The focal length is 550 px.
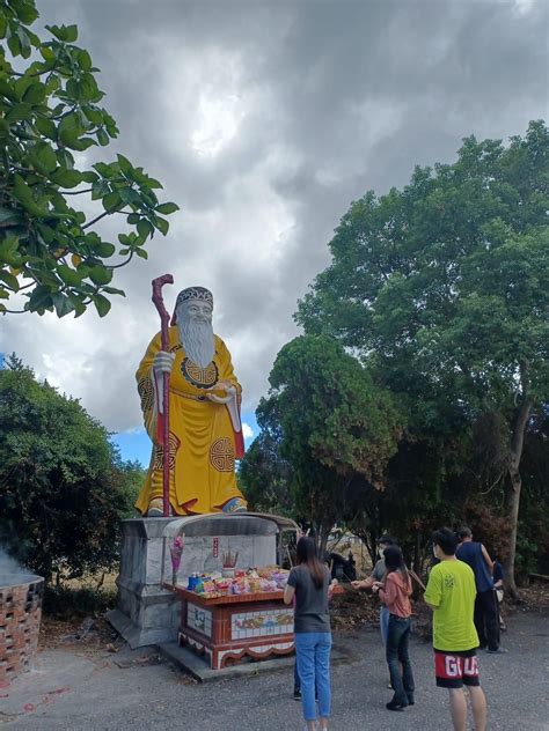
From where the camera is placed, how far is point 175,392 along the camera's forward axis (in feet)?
30.4

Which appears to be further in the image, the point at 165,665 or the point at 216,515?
the point at 216,515

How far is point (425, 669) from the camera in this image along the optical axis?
6160mm

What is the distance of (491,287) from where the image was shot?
938 centimetres

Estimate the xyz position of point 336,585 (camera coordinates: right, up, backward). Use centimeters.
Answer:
(54, -193, -484)

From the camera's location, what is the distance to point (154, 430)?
898cm

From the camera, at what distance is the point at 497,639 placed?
22.7ft

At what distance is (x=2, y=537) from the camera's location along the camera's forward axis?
920cm

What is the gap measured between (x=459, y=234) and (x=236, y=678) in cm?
841

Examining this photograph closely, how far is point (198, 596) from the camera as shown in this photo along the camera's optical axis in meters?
6.10

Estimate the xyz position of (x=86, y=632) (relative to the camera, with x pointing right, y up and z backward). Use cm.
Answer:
(-281, -398, -825)

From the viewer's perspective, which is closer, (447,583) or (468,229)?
(447,583)

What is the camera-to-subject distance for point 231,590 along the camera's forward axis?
6.07 m

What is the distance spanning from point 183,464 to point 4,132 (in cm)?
681

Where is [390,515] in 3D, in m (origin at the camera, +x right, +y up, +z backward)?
(2.43, -3.14, -11.56)

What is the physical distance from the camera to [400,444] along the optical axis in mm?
10844

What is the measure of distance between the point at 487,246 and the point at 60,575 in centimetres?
967

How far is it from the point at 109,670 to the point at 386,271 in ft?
29.7

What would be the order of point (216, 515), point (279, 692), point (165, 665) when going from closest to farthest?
point (279, 692) → point (165, 665) → point (216, 515)

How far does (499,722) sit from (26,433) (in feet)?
25.4

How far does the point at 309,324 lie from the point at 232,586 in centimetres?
787

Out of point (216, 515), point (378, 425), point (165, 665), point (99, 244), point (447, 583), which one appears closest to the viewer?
point (99, 244)
